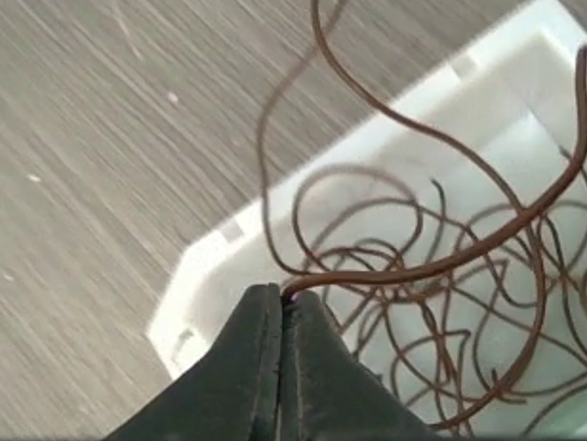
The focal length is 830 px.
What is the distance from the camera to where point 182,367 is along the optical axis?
297 mm

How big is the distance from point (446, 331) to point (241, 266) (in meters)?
0.089

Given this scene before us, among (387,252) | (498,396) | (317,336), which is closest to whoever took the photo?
(317,336)

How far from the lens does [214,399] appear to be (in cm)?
9.1

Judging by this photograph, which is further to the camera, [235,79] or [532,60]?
[235,79]

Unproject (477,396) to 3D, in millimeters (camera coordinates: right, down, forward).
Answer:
(68, 65, 305)

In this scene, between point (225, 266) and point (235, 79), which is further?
point (235, 79)

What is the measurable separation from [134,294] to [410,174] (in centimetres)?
12.9

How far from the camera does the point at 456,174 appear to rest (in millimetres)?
321

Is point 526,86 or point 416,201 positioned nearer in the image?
point 526,86

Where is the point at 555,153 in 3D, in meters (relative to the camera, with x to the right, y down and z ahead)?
(0.100, -0.026, 0.314)

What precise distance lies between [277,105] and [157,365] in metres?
0.119

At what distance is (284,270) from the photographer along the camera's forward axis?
0.984 feet

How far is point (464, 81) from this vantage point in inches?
9.93

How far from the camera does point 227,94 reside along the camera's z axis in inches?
14.00

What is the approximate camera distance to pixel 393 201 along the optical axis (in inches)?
12.56

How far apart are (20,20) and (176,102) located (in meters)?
0.093

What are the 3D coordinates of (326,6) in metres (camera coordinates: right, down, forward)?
(0.014, -0.092, 0.352)

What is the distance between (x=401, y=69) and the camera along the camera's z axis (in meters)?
0.339

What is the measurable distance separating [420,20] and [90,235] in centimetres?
16.8

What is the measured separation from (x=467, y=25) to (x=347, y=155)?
112mm

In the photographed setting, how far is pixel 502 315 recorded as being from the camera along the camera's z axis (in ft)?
1.001

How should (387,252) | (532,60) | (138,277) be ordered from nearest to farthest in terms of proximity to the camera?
(532,60)
(387,252)
(138,277)
